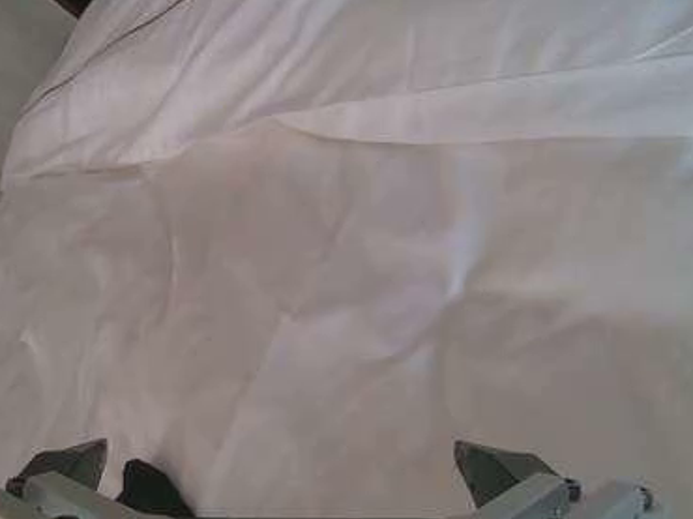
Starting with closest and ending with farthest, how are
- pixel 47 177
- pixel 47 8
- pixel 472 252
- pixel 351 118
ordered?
pixel 472 252 → pixel 351 118 → pixel 47 177 → pixel 47 8

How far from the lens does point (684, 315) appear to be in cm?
26.6

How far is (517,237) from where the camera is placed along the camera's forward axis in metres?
0.34

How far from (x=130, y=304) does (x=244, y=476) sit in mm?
271

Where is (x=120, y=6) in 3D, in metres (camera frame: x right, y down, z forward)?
(-0.308, -0.347, 0.984)

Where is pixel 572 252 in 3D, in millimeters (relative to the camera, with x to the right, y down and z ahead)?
(91, -3, 314)

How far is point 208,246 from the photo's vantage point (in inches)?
20.80

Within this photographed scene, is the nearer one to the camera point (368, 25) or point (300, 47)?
point (368, 25)

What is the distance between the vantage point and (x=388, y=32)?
16.93 inches

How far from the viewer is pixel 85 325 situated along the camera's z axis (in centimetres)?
65.2

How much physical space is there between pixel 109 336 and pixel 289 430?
28.1 centimetres

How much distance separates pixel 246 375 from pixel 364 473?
0.12 meters

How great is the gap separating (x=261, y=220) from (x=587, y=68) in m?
0.25

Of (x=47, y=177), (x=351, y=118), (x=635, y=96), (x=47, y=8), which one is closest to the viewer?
(x=635, y=96)

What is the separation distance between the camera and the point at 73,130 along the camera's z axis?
3.491 feet

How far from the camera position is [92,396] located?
56.7cm

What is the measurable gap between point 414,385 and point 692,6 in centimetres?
18.4

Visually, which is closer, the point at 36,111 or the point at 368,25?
the point at 368,25

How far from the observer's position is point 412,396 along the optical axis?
0.33 metres

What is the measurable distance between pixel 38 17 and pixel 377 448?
11.653 ft

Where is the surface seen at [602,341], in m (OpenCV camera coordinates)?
(0.093, 0.031, 0.284)

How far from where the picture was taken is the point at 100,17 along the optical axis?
1160mm

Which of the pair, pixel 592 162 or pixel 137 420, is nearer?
pixel 592 162
